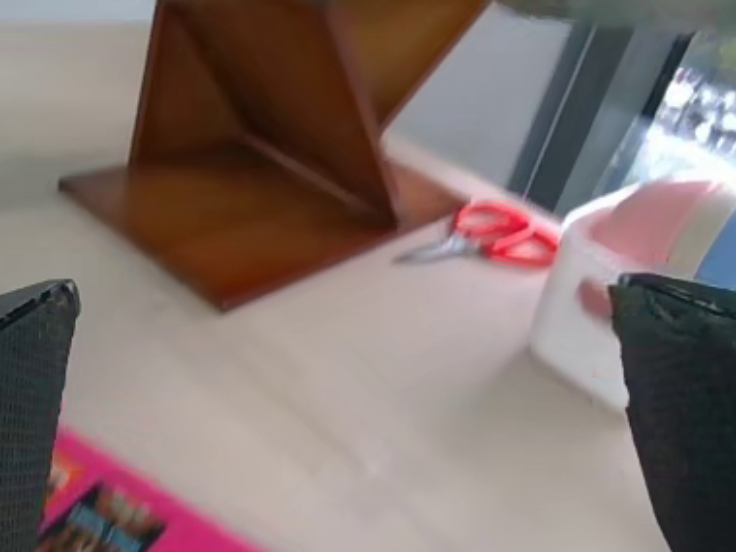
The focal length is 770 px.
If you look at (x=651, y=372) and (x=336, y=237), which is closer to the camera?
(x=651, y=372)

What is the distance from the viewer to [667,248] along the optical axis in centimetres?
41.0

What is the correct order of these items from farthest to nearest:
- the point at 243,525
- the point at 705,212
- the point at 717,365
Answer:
the point at 705,212 > the point at 243,525 > the point at 717,365

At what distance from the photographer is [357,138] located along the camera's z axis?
49.0cm

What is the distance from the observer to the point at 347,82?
0.43 metres

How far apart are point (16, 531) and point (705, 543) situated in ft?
0.23

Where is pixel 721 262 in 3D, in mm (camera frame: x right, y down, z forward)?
(175, -8, 405)

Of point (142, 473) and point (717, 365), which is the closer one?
point (717, 365)

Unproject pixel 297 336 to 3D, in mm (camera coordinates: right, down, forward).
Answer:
(-39, 32, 410)

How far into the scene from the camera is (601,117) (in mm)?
826

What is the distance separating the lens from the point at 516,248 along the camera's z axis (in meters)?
0.60

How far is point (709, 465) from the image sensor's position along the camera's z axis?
8.4cm

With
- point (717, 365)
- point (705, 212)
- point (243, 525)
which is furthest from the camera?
point (705, 212)

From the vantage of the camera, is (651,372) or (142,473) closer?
(651,372)

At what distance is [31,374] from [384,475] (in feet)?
0.88

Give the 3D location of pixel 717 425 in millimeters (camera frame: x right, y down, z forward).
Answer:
(35, 15, 83)

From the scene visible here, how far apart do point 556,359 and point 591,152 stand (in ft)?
1.48

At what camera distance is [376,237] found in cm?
53.7

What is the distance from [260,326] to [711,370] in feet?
1.11

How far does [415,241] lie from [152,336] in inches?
9.53

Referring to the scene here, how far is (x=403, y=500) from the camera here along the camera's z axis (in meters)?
0.33

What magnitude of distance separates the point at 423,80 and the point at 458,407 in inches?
8.62

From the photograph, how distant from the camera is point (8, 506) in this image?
0.08 m
